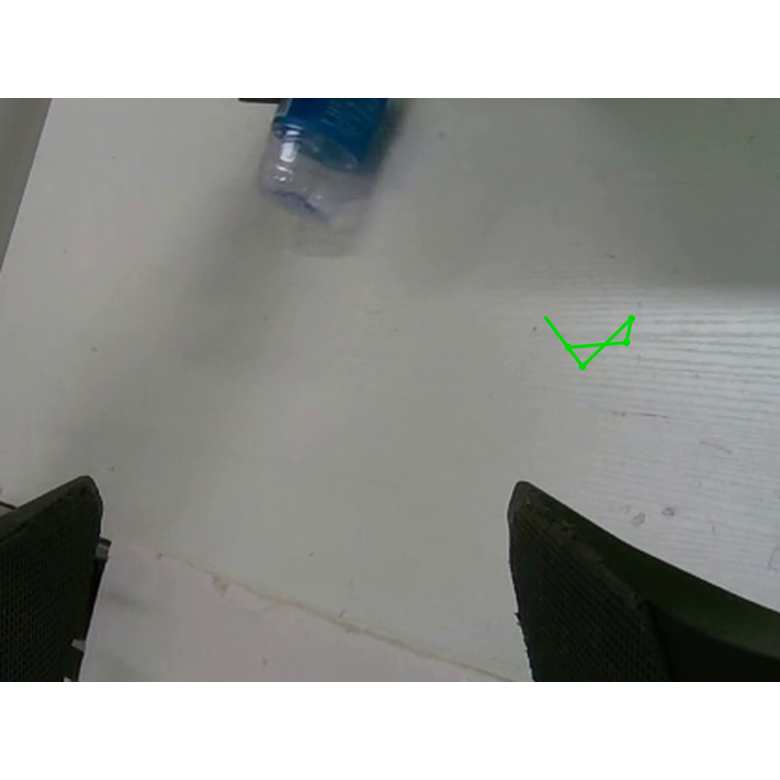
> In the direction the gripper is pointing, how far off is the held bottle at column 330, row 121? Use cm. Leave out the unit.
39.0
